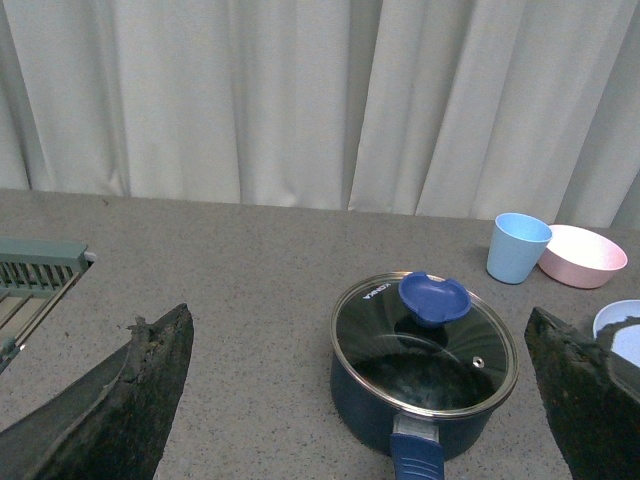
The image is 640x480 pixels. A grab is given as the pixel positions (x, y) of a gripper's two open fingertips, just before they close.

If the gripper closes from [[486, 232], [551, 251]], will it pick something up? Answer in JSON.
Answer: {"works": true}

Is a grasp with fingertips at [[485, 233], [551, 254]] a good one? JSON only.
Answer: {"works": true}

